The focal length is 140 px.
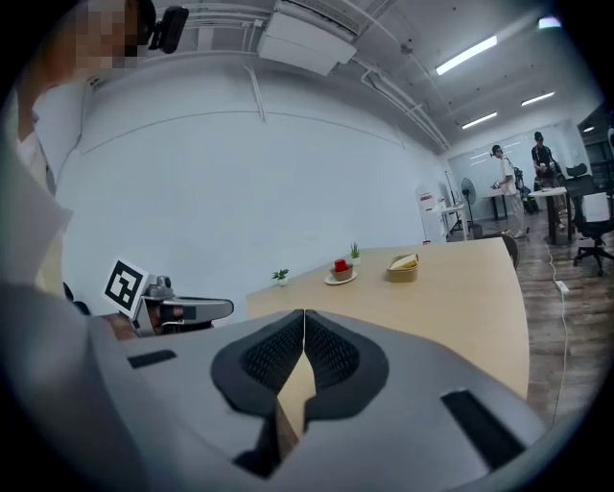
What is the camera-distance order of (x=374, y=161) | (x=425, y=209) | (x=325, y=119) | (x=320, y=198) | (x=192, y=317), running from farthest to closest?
1. (x=425, y=209)
2. (x=374, y=161)
3. (x=325, y=119)
4. (x=320, y=198)
5. (x=192, y=317)

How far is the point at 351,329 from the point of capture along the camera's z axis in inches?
3.03

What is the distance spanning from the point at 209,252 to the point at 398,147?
3.21 m

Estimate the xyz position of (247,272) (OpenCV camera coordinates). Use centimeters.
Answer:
(-37.9, 19.7, 86.9)

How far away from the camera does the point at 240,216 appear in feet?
2.91

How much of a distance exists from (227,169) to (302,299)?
946mm

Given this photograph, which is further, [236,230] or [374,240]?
[374,240]

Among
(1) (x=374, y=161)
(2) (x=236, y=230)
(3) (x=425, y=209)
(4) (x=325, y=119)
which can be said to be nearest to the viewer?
(2) (x=236, y=230)

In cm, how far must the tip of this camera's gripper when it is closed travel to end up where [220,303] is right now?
13.8

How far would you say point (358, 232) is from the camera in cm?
133.6

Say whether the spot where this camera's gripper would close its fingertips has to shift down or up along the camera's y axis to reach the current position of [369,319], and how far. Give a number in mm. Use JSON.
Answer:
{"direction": "down", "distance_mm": 147}

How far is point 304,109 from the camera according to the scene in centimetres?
123.4

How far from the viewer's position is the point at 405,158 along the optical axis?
220.5cm

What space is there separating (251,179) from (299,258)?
663 millimetres

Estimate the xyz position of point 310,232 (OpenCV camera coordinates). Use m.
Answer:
(0.025, -0.071, 1.102)

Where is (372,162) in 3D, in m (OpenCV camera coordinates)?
(0.838, -1.000, 1.631)

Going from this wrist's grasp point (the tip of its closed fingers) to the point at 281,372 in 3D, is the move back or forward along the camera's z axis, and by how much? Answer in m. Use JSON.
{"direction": "back", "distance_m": 0.030}

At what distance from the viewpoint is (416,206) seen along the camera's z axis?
212.2cm

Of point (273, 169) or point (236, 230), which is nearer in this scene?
point (236, 230)

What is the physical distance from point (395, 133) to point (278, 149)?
8.870 ft

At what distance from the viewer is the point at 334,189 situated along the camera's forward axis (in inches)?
49.74

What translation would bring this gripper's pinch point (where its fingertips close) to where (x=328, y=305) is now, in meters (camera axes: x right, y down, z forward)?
(0.081, 0.165, 0.364)

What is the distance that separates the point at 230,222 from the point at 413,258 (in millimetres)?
972

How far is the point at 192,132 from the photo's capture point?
749 millimetres

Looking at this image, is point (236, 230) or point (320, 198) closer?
point (236, 230)

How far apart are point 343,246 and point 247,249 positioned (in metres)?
0.78

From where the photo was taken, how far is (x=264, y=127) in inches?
39.85
